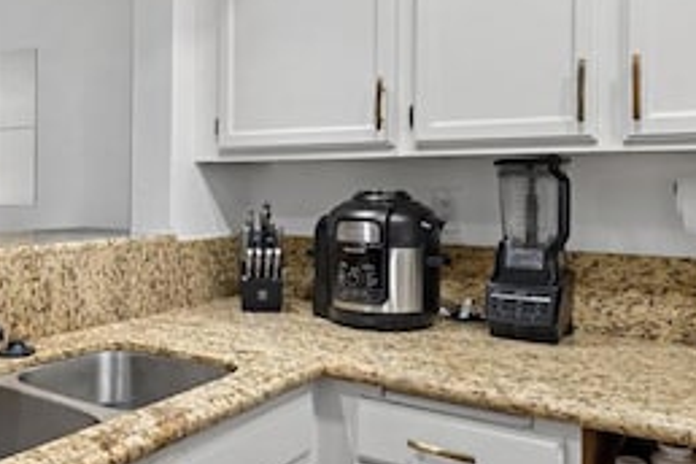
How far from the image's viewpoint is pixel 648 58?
1692 millimetres

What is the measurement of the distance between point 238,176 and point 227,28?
0.52 meters

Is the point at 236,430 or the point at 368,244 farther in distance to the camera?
the point at 368,244

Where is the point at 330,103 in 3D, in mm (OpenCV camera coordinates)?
(-61, -355, 2056)

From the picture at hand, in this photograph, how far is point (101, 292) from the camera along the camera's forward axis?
1917mm

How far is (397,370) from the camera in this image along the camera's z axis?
5.20 ft

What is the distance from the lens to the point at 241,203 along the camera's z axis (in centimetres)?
251

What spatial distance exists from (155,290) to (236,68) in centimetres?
69

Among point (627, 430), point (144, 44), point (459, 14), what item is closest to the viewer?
point (627, 430)

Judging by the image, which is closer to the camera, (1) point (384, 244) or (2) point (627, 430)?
(2) point (627, 430)

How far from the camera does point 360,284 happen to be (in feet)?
6.42

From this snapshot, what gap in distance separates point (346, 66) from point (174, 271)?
2.53 feet

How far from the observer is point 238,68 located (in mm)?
2183

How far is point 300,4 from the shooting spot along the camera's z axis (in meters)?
2.08

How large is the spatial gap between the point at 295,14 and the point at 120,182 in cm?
93

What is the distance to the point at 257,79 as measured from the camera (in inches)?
84.9

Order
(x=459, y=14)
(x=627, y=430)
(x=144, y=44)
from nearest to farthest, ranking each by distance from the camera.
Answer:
(x=627, y=430) < (x=459, y=14) < (x=144, y=44)

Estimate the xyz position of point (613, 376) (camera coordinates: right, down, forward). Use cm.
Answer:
(50, 28, 160)

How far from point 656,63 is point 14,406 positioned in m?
1.49

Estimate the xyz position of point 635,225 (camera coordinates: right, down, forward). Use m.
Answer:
(0.69, -0.02, 1.99)

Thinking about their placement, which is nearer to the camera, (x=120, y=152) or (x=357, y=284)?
(x=357, y=284)

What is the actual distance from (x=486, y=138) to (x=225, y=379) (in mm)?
853

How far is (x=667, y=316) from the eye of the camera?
193 centimetres
